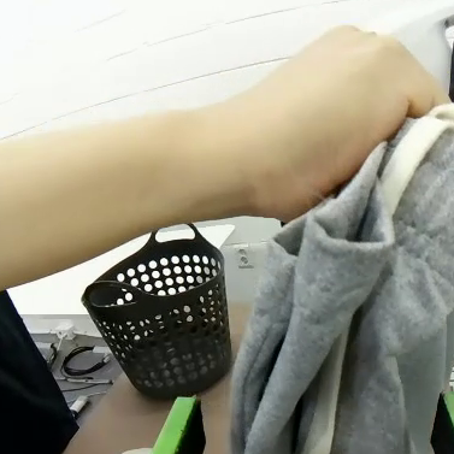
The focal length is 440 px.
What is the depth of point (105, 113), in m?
1.897
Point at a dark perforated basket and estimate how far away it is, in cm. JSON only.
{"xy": [157, 307], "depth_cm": 61.4}
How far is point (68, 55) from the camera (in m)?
1.812
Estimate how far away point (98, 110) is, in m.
1.901
